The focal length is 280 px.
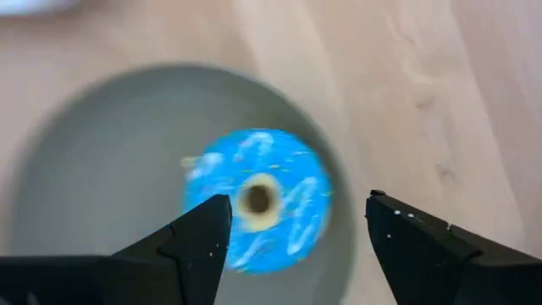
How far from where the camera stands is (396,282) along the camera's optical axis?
8.1cm

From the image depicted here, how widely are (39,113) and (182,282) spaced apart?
0.169 metres

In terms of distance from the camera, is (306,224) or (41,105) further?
(41,105)

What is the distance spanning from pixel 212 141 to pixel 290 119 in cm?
5.0

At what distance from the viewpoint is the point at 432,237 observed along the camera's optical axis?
0.213ft

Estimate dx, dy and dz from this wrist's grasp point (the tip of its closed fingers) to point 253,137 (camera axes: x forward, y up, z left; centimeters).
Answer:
(3.4, 2.7, 2.1)

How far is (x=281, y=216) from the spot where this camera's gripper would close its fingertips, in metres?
0.035

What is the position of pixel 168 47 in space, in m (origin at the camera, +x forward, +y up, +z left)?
(0.170, 0.067, 0.065)

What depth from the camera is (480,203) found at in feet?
0.595

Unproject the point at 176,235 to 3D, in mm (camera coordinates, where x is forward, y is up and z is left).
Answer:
(67, -20, 24)

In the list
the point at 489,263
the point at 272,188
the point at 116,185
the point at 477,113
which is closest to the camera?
the point at 489,263

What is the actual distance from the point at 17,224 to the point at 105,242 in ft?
0.179

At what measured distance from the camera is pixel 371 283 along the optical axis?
0.175 meters

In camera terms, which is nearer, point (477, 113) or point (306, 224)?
point (306, 224)

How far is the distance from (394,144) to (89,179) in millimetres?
191

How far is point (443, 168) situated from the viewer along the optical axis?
7.09 inches

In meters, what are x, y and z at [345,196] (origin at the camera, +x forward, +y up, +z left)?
(0.175, -0.028, -0.047)

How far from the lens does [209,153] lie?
0.141m

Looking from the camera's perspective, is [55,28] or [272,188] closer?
[272,188]

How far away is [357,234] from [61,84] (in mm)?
208

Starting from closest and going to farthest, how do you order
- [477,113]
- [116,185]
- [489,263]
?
1. [489,263]
2. [116,185]
3. [477,113]

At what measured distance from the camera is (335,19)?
177 mm

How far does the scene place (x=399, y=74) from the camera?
179mm

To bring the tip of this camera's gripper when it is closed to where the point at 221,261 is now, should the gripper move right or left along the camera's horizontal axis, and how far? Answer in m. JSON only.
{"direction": "left", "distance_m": 0.027}

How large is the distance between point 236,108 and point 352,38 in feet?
0.292

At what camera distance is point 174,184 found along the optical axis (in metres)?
0.165

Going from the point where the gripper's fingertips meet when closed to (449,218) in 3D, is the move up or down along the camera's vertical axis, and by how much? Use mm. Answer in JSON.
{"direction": "down", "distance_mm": 24}
